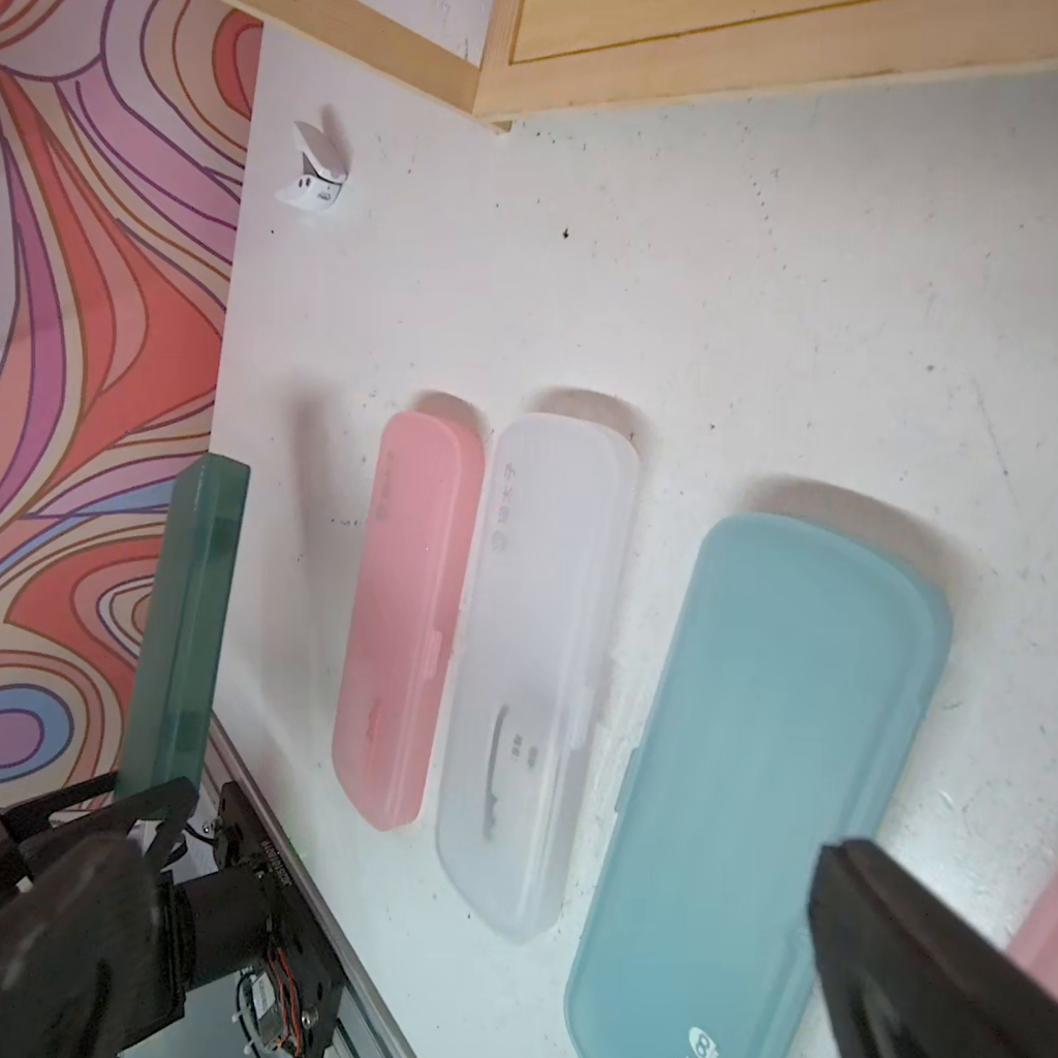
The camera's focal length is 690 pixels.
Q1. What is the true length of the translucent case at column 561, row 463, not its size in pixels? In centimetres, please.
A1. 21.5 centimeters

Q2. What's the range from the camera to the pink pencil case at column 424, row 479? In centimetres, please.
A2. 36.6 centimeters

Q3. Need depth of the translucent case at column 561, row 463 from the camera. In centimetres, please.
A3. 29.1 centimeters

